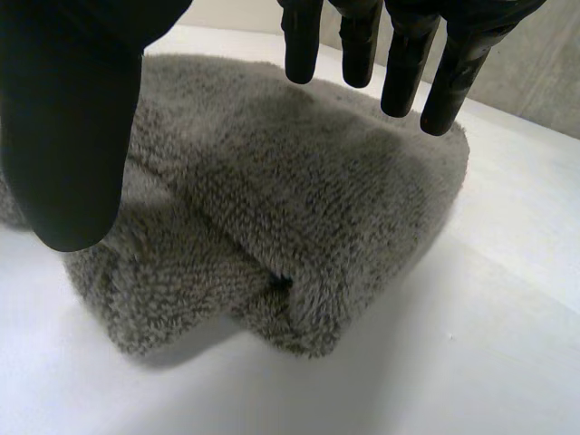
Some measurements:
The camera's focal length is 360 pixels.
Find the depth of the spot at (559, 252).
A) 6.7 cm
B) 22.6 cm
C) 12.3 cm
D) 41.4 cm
B
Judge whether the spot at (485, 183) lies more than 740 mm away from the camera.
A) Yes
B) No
B
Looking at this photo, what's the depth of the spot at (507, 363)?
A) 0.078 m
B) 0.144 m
B
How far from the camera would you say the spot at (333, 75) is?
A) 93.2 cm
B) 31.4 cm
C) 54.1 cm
C
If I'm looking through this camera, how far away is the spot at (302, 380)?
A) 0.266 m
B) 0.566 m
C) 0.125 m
C
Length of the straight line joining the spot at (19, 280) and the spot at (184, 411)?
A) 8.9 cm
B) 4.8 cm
A
